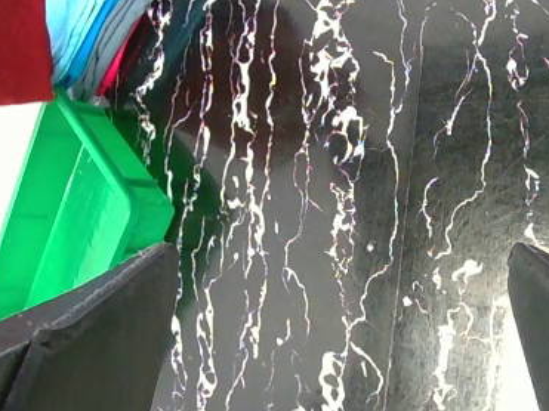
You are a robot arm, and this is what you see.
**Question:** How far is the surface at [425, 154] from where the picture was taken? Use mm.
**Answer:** 391 mm.

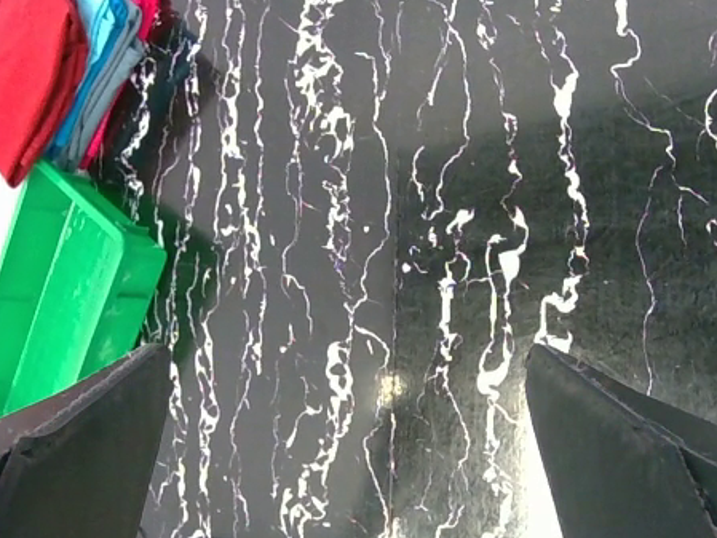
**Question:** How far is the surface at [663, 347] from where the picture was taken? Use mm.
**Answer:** 340 mm.

